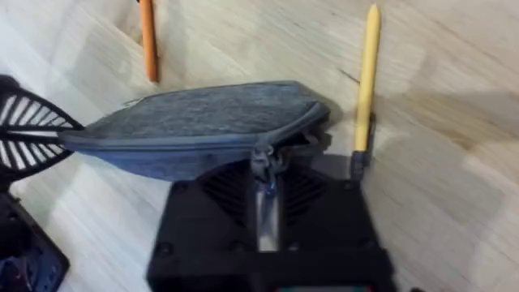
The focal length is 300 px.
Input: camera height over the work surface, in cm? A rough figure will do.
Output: approx. 26 cm
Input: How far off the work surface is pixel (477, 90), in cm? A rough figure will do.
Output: approx. 0 cm
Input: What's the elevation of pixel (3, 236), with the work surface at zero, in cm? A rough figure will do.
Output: approx. 3 cm
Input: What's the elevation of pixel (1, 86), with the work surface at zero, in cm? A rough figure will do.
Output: approx. 13 cm
